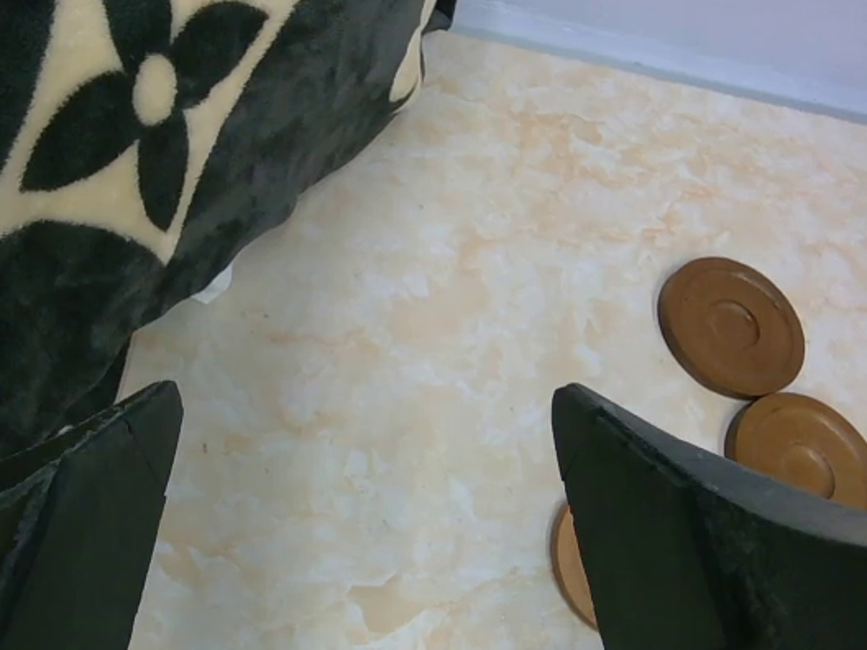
The distance from the fingertips to the larger dark brown coaster at column 733, row 332 is forty-one centimetres.
The small light brown coaster at column 560, row 530 is positioned to the gripper's right.
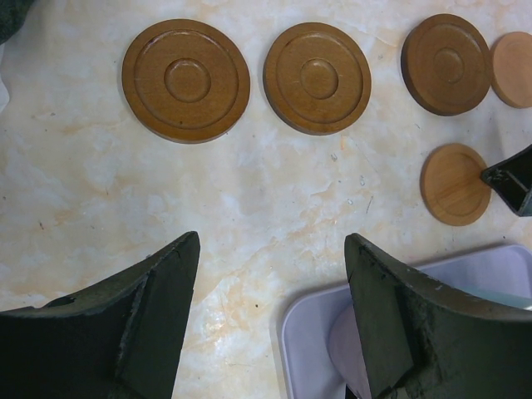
The distance from the fingertips to the larger dark brown coaster at column 445, row 58 is thirty-three centimetres.
The small light brown coaster at column 455, row 194 is positioned to the gripper's right.
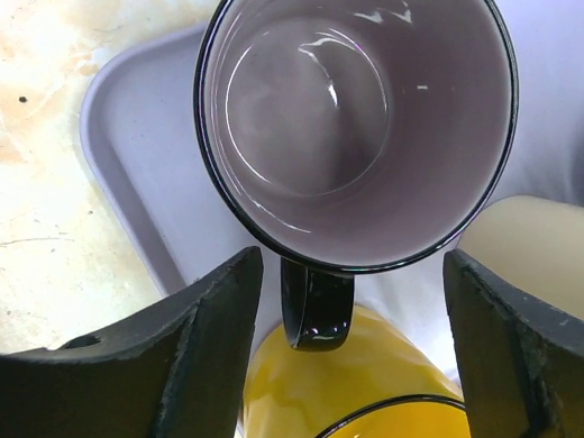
The distance from the fingertips to the yellow cup at column 365, row 405 is five centimetres.
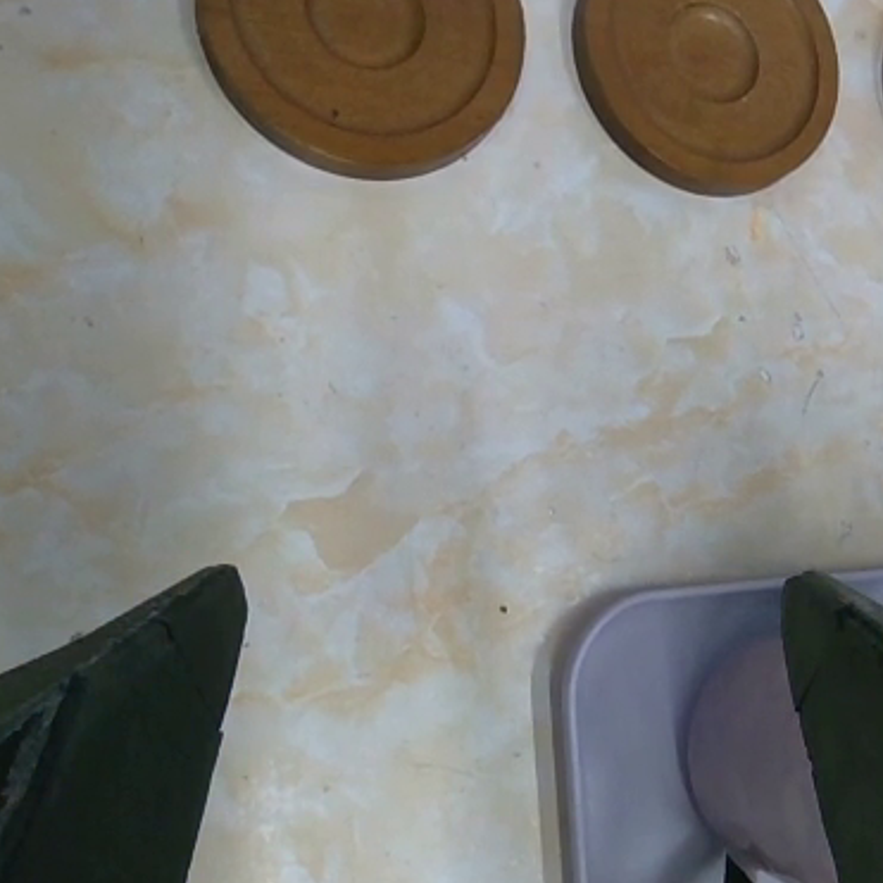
The distance from the fingertips to the larger dark brown coaster at column 360, row 22 is twenty-four centimetres.
